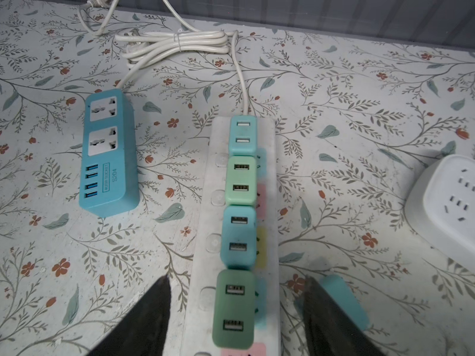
If the blue power strip at (x=109, y=197) were nudged slightly to the left from the camera's view, would the blue power strip at (x=109, y=197) and the white power strip at (x=468, y=209) end up closer together or further apart? Format: JSON
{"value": "further apart"}
In standard image pixel coordinates, would the check x(the white power strip at (x=468, y=209)) < x(the blue power strip at (x=109, y=197)) pass? Format: JSON
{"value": "no"}
